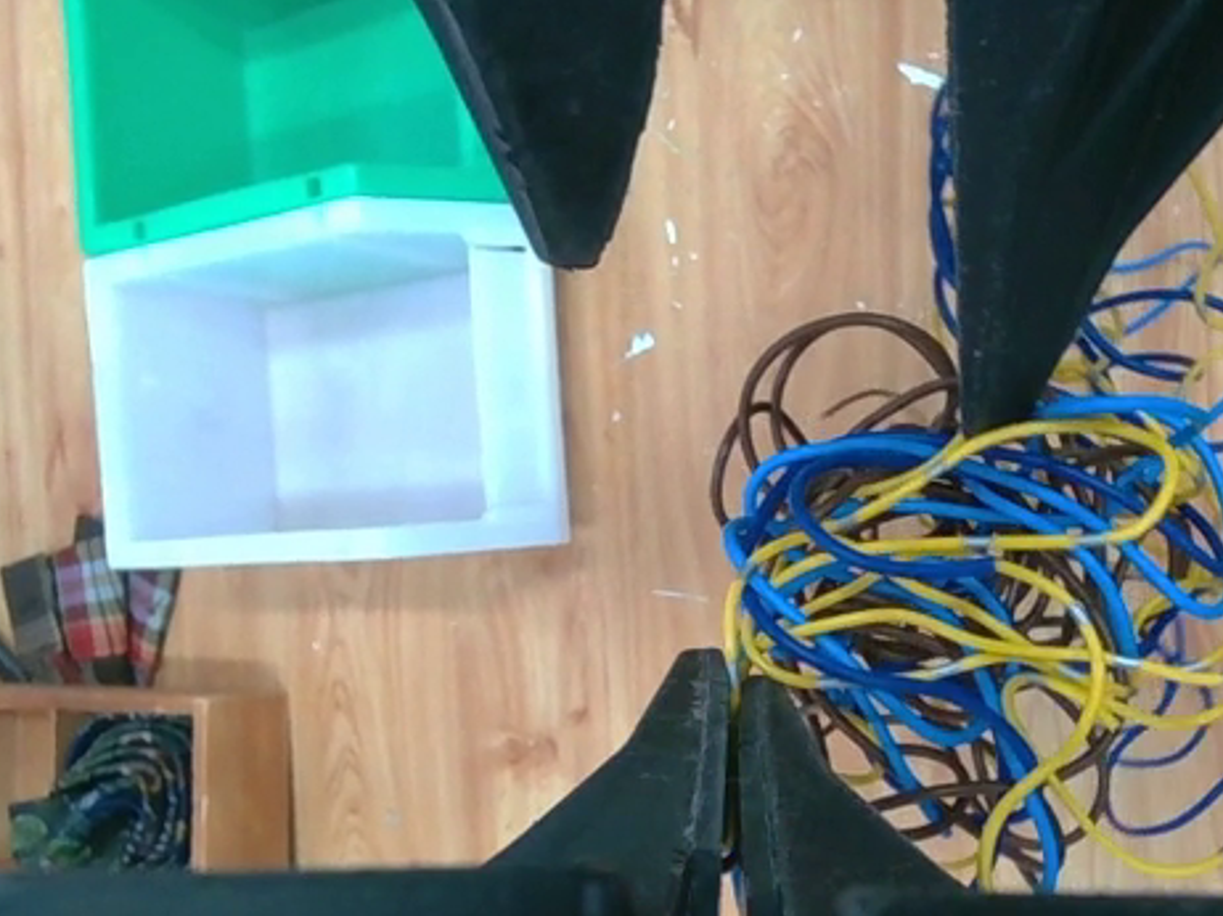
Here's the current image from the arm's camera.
* **the white bin @ column 318, row 340 width, estimated:** 4.7 inches
* **depth at the white bin @ column 318, row 340:** 19.3 inches
